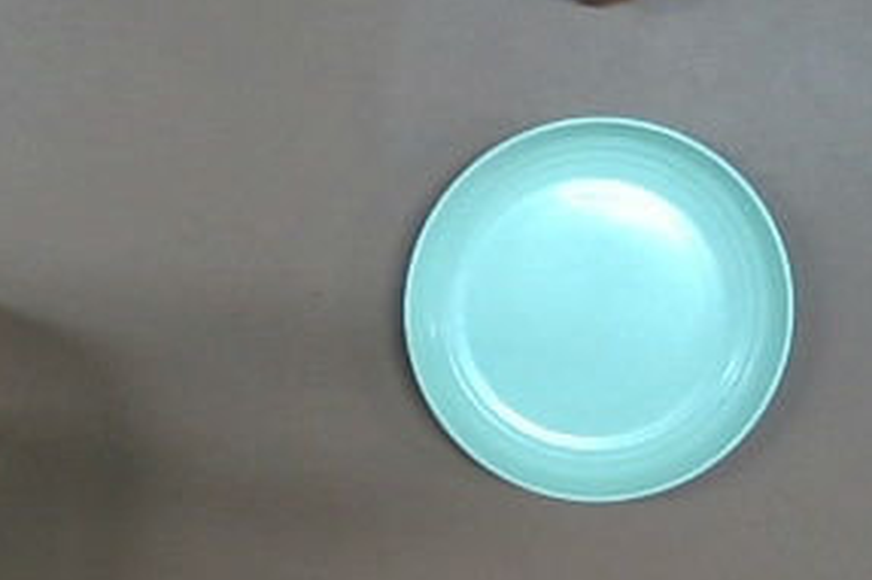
(1) 0.4 meters: is the plate wider than that? True or false?
Solution: False.
